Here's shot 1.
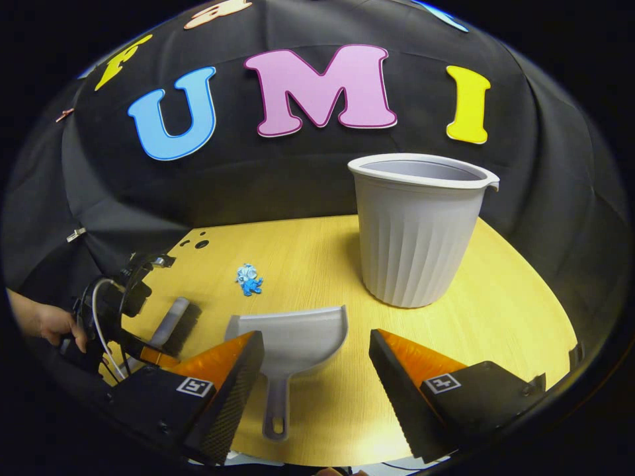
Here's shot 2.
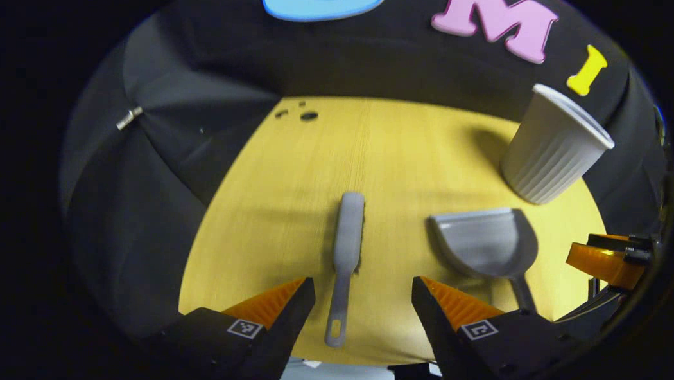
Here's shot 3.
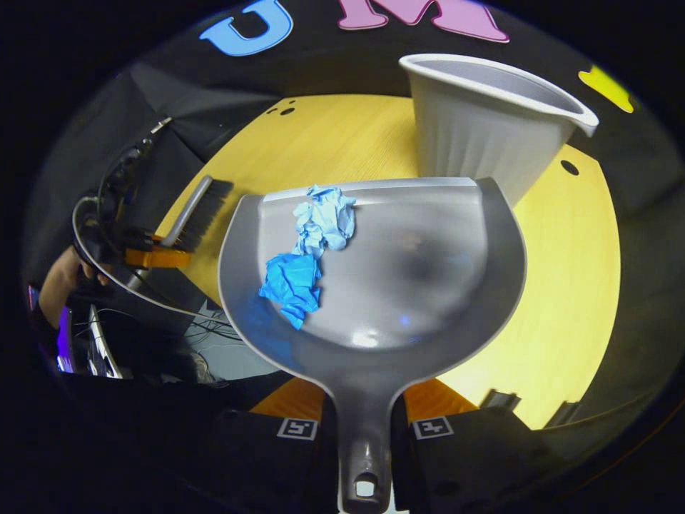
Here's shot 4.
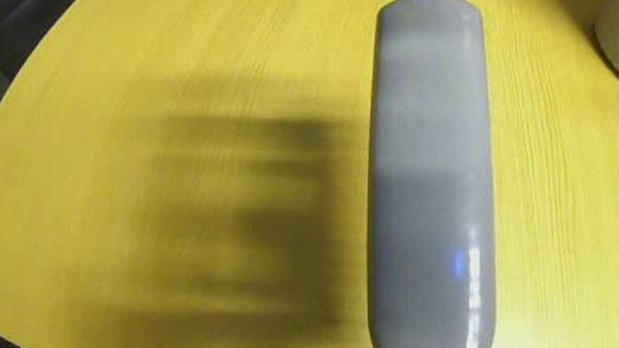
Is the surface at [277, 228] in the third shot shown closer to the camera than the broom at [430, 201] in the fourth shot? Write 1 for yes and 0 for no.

0

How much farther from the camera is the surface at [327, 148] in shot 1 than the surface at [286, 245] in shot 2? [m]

0.153

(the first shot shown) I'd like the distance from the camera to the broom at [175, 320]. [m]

0.288

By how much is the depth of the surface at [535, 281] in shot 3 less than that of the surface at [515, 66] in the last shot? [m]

0.175

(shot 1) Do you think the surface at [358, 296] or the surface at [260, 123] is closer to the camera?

surface at [358, 296]

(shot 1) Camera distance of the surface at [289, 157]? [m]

0.512

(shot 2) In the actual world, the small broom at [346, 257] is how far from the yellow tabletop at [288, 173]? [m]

0.260

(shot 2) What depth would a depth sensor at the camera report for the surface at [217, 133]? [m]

0.586

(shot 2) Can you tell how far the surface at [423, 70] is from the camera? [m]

0.428

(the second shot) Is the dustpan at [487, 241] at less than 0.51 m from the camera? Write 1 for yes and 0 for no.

1

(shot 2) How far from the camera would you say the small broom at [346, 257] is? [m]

0.257

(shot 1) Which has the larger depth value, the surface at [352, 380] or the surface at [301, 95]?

surface at [301, 95]

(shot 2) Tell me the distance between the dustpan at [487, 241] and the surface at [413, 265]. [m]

0.146

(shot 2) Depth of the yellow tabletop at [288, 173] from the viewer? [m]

0.442

